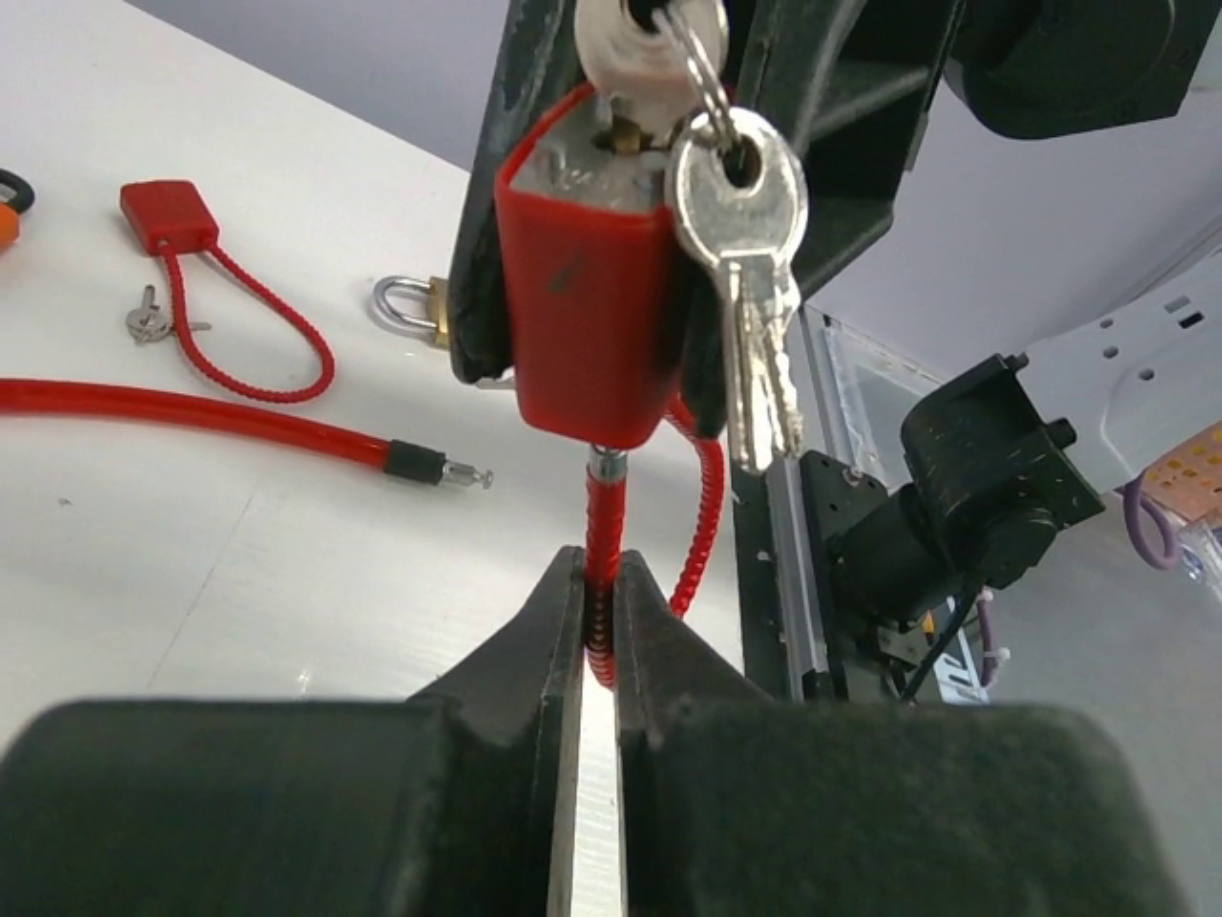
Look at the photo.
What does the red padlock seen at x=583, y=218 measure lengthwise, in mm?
Around 37 mm

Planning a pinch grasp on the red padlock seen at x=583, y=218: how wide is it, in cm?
Around 1.7 cm

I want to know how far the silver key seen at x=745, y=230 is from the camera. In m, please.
Around 0.067 m

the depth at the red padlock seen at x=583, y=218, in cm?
Around 6.5 cm

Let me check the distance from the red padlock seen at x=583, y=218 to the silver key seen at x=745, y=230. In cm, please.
Around 1.5 cm

